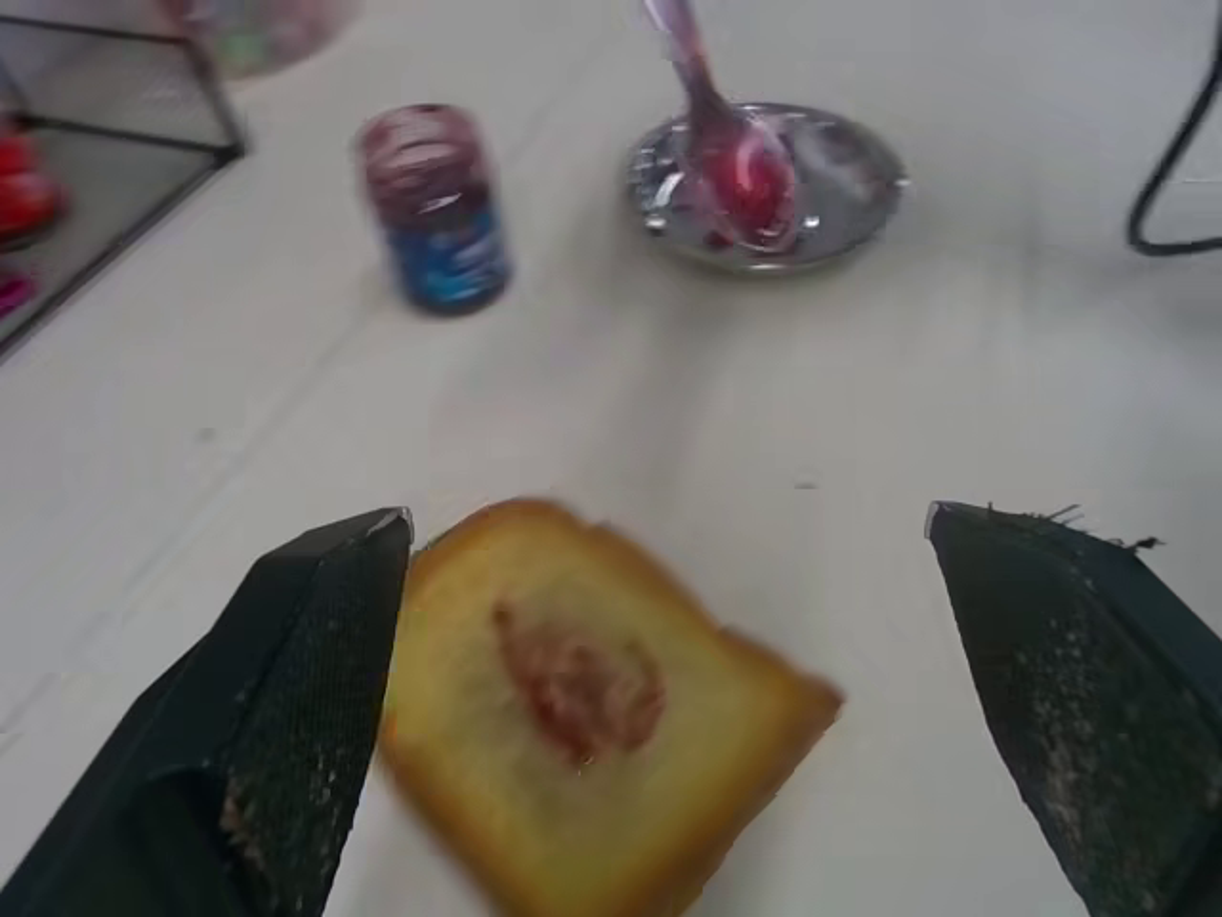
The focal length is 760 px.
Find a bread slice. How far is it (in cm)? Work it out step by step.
Pixel: (594, 709)
Endpoints: (464, 862), (669, 577)
Apparent size = √((669 - 464)² + (862 - 577)²) = 351 px
Real size ≈ 10.3 cm
Depth = focal length × real size / apparent size = 760 × 10.3 / 351 = 22.3 cm
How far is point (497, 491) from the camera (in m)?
0.299
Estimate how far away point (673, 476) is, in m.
0.296
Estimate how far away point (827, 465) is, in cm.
29.4
